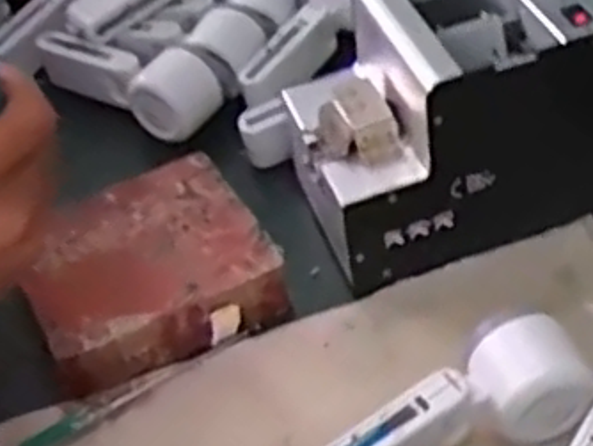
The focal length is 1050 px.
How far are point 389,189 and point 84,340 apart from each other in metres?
0.191

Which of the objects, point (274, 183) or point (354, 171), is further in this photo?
point (274, 183)

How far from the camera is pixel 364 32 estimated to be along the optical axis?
651 millimetres

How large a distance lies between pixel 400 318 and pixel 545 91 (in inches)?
6.33

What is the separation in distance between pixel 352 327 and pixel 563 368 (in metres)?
0.140

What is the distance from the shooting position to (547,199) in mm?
637

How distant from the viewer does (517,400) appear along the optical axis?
1.740ft

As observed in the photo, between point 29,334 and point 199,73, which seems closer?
point 29,334

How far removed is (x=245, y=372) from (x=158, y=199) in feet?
0.416

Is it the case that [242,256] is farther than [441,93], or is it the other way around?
[242,256]

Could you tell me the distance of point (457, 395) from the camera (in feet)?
1.759

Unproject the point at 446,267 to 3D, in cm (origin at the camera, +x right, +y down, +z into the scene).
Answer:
(9.3, 2.8, 64.7)

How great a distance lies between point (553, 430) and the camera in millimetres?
539

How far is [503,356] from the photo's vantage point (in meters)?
0.544

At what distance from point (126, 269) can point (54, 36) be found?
0.778 feet

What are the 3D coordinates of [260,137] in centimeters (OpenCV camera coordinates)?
(-2.5, -5.8, 71.0)

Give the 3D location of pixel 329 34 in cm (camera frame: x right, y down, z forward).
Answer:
(2.5, -14.3, 79.7)

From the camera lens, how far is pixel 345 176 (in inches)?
23.97

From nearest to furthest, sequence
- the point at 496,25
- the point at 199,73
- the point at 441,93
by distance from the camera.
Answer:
the point at 441,93 → the point at 496,25 → the point at 199,73

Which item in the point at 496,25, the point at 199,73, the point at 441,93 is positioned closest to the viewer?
the point at 441,93

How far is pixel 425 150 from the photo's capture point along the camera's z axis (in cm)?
60.3

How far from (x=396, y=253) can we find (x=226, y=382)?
5.00 inches

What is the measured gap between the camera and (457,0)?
0.653 metres
